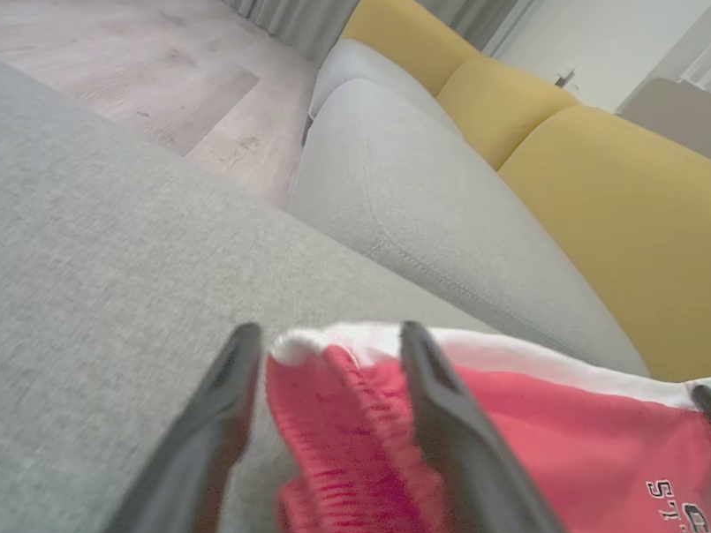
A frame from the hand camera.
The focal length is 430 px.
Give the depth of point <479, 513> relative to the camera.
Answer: 6.2cm
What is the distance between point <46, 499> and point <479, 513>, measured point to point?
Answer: 9.3cm
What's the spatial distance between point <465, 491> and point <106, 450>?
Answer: 8.9cm
